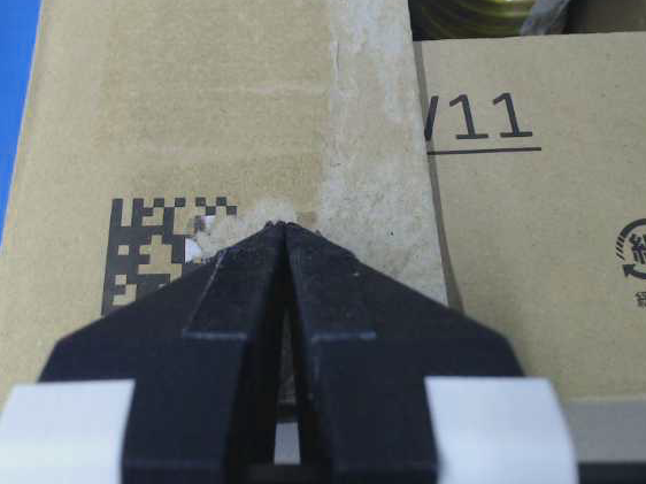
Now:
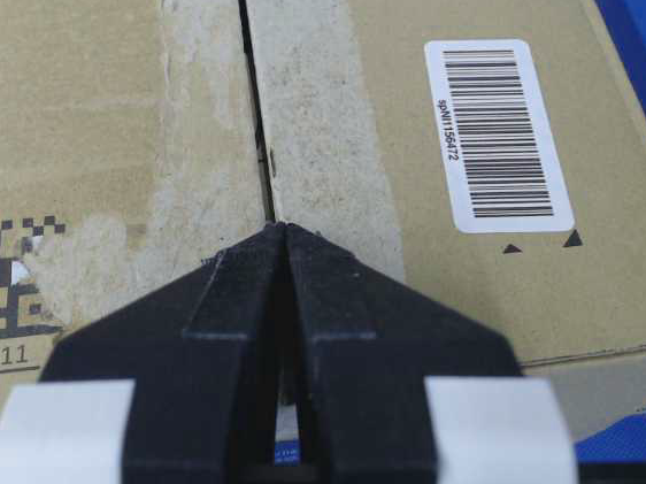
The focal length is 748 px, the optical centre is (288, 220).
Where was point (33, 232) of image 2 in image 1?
[206, 212]
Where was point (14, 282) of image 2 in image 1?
[187, 259]
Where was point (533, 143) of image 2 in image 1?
out of view
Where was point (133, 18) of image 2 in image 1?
[302, 5]
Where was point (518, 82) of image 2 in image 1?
out of view
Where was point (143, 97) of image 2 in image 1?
[311, 84]
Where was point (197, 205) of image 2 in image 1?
[366, 197]
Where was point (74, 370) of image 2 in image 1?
on the gripper
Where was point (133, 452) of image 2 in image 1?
on the gripper
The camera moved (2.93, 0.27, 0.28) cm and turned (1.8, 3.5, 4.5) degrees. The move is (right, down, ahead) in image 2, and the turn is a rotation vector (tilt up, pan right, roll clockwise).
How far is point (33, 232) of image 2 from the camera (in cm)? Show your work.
Match in image 1: (206, 212)
Lens distortion: small
Without the rotation = (206, 212) rotated by (-1.8, -3.5, -4.5) degrees = (160, 244)
Shift in x = 160 - 33 = 127 px
Pixels from centre = 160 - 288 = -128 px
Depth = (focal length · move right - pixels from centre · move ahead) / shift = (748 · 2.93 - (-128) · 0.28) / 127 = (2191.64 - (-35.84)) / 127 = 2227.48 / 127 = 17.5 cm
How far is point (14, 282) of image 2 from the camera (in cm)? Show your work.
Match in image 1: (187, 259)
Lens distortion: small
Without the rotation = (187, 259) rotated by (-1.8, -3.5, -4.5) degrees = (144, 293)
Shift in x = 144 - 14 = 130 px
Pixels from centre = 144 - 288 = -144 px
Depth = (focal length · move right - pixels from centre · move ahead) / shift = (748 · 2.93 - (-144) · 0.28) / 130 = (2191.64 - (-40.32)) / 130 = 2231.96 / 130 = 17.2 cm
